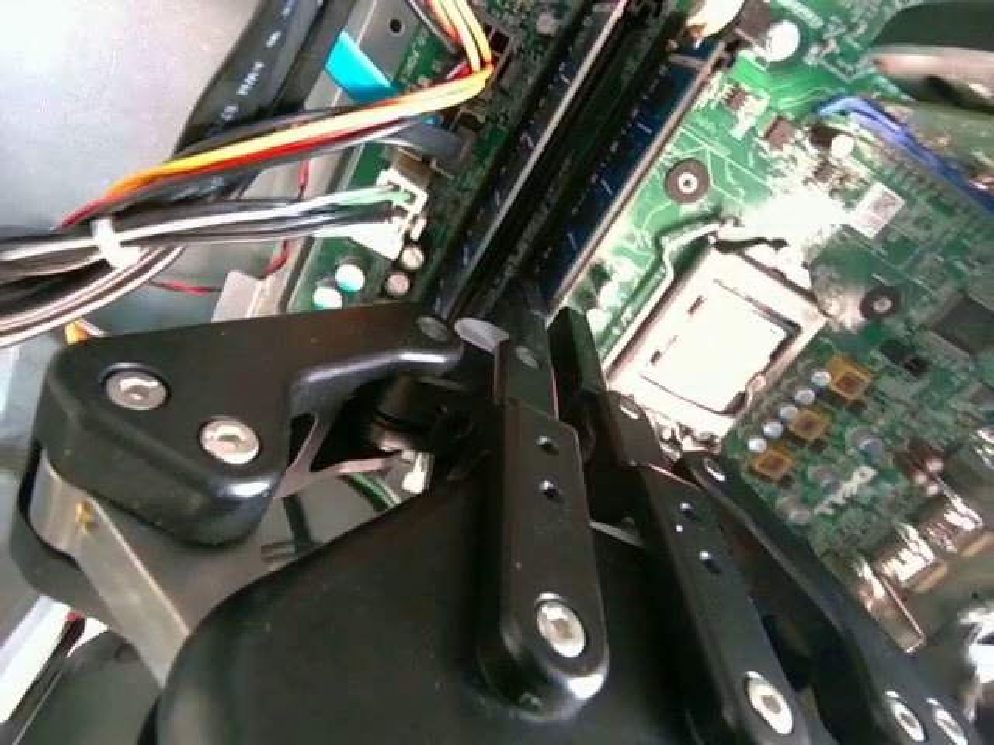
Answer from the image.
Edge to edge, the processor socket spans 5 centimeters.
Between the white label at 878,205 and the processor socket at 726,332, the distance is 5 centimeters.
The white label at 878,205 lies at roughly 17 centimeters from the camera.
